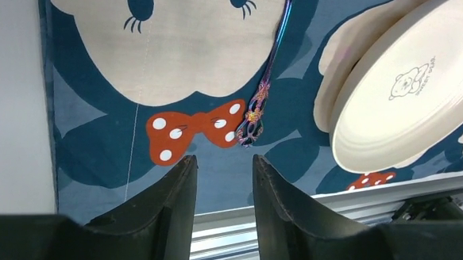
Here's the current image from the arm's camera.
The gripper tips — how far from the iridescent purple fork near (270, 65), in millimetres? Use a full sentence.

The gap from the gripper tips to the iridescent purple fork near (270, 65) is around 91 mm.

